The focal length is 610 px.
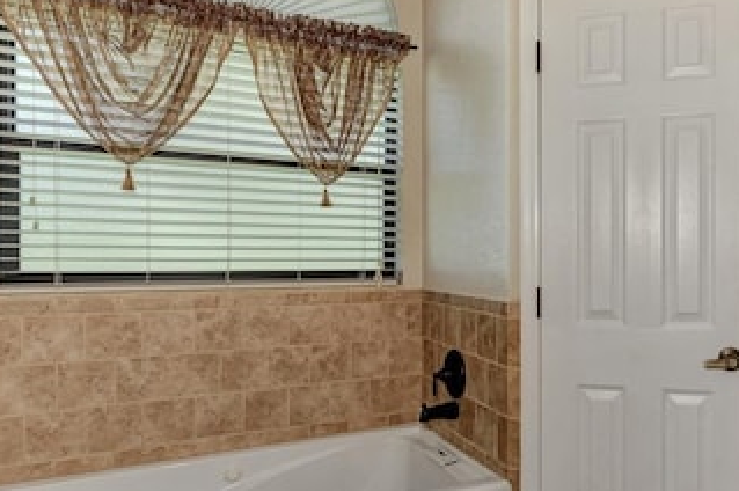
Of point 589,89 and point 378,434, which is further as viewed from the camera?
point 378,434

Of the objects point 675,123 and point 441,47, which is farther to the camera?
point 441,47

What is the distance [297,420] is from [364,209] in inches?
36.2

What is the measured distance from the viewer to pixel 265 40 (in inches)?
98.7

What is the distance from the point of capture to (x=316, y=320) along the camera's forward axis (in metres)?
2.63

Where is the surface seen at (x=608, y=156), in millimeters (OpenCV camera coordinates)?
(756, -283, 1810)

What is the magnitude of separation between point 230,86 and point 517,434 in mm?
1710

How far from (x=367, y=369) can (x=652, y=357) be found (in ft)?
4.19

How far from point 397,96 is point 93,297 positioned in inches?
55.3

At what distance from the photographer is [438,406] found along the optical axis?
2.41m

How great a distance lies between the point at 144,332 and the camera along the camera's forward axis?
2459 millimetres

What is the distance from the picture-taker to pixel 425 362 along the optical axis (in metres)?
2.69

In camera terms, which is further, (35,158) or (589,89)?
(35,158)

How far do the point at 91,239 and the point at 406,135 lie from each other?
1.25m

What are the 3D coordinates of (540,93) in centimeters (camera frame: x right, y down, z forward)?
(57, -50, 192)

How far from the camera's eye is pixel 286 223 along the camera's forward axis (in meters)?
2.65

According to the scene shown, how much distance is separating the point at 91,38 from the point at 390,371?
1.63m

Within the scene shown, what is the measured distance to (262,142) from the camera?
2613 millimetres

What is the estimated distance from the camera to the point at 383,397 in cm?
268

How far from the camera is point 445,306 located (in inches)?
97.1

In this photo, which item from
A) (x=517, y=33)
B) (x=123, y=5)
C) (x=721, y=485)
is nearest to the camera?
(x=721, y=485)

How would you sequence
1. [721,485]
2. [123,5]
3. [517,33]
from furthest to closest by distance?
[123,5]
[517,33]
[721,485]

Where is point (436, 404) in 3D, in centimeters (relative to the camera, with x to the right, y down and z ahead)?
(30, 67, 256)
